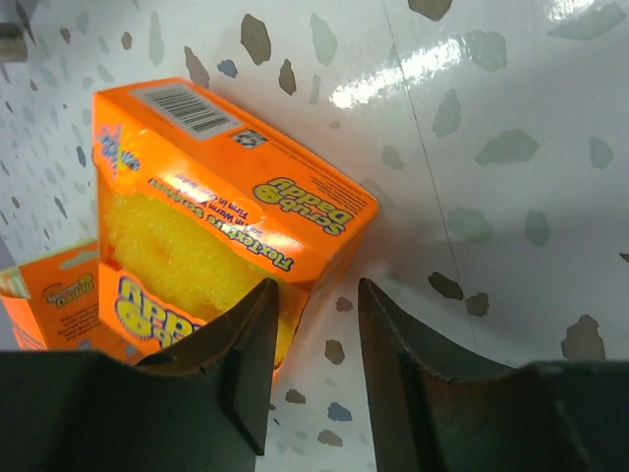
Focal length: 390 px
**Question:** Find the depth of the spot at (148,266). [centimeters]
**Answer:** 16.7 cm

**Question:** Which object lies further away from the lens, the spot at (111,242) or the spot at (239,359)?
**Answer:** the spot at (111,242)

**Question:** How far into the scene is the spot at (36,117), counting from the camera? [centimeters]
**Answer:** 29.9 cm

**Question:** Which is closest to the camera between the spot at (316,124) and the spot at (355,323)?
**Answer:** the spot at (316,124)

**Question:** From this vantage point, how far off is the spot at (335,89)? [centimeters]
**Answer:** 13.9 cm

